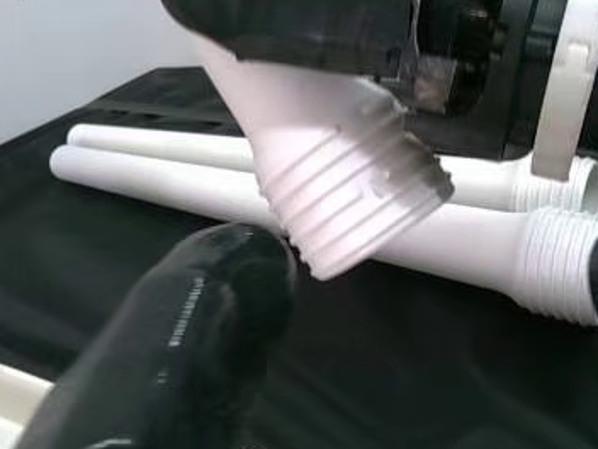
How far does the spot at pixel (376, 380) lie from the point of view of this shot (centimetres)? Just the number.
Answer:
28.3
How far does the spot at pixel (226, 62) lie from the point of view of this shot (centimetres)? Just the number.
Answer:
15.8
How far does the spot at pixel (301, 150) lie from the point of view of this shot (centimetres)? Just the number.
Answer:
15.8
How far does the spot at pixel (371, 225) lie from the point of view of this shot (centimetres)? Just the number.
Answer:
15.5
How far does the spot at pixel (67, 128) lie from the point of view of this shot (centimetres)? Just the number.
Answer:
57.8
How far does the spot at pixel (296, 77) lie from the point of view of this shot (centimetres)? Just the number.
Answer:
15.3
